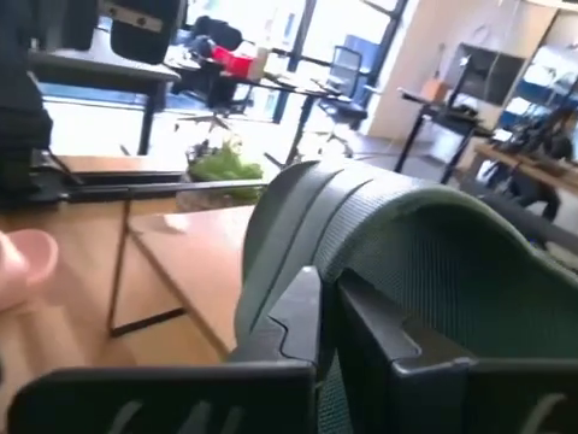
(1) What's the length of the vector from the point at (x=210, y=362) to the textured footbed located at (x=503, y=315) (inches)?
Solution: Roughly 14.3 inches
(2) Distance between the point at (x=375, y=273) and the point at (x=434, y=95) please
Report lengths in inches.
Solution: Roughly 145.4 inches
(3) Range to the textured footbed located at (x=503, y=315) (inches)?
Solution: Roughly 5.7 inches
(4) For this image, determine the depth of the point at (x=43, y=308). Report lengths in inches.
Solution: Roughly 17.1 inches
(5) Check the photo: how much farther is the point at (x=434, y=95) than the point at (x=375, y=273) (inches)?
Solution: Roughly 129.7 inches
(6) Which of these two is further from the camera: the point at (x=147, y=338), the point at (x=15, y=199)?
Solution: The point at (x=15, y=199)
